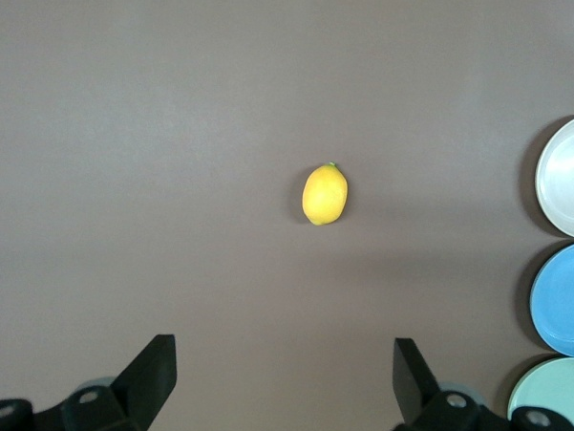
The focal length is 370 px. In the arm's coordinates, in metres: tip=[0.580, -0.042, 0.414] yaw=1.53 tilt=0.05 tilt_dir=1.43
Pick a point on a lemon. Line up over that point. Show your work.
Lemon: at (326, 190)
Where the gripper would land: (289, 231)
Error right in the picture ≈ 0.052 m
Error up in the picture ≈ 0.064 m
Picture right, in the arm's axes = (cos(yaw), sin(yaw)) = (cos(1.53), sin(1.53)) = (0.041, 0.999)
Picture up, in the arm's axes = (-sin(yaw), cos(yaw)) = (-0.999, 0.041)
Move = error right × picture right + error up × picture up = 0.052 × (0.041, 0.999) + 0.064 × (-0.999, 0.041) = (-0.062, 0.055) m
Goal = tip + move = (0.580, -0.042) + (-0.062, 0.055) = (0.518, 0.013) m
Distance to move = √((-0.062)² + 0.055²) = 0.083 m
Lined up already (within 0.02 m)? 0.083 ≥ 0.02, so no
